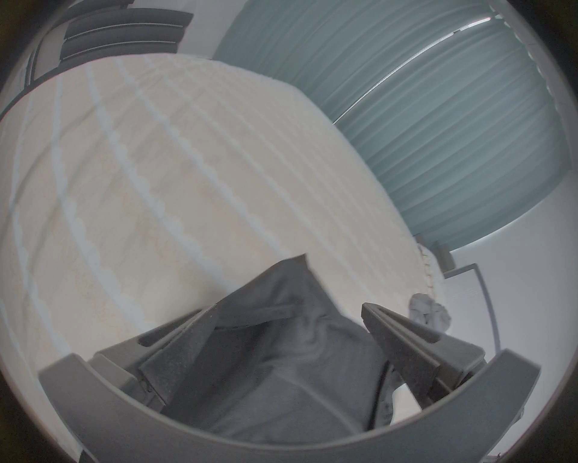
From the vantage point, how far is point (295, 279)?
0.576 feet

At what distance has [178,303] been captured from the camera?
0.105 m

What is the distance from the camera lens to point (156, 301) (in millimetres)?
94

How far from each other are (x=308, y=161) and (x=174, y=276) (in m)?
0.347

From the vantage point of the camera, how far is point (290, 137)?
356mm

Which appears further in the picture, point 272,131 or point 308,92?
point 308,92

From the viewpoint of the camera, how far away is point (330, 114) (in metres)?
1.089

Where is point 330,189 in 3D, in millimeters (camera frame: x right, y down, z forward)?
(101, -100, 359)

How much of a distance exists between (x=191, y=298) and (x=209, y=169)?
0.149 metres

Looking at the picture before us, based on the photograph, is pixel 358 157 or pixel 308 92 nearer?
pixel 358 157

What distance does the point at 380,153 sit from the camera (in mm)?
1094

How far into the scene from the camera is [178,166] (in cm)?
15.0

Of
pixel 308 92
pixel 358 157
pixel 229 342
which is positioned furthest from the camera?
pixel 308 92

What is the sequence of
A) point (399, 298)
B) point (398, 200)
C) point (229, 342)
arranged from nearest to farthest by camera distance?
point (229, 342) < point (399, 298) < point (398, 200)

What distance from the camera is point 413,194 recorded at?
112.5 centimetres

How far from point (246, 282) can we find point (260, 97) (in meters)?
0.505

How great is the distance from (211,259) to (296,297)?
0.100 m

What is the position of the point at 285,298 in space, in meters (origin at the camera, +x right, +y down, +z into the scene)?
(-0.002, 0.072, 0.159)

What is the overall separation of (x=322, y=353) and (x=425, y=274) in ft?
3.742

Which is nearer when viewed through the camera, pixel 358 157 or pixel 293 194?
pixel 293 194

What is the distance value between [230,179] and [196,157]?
0.173 ft

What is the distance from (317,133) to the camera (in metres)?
0.517

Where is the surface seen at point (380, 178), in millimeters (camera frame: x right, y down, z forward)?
(806, -458, 1209)
